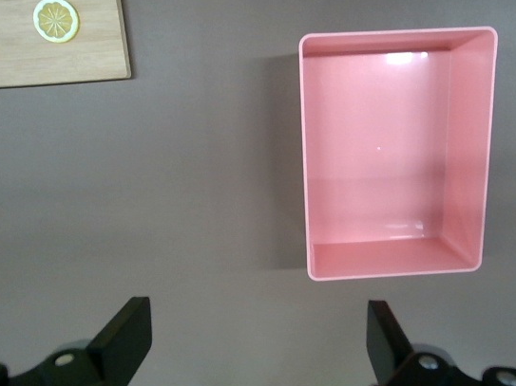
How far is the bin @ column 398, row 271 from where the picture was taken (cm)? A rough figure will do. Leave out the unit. 50
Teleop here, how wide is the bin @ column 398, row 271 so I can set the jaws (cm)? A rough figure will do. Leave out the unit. 25
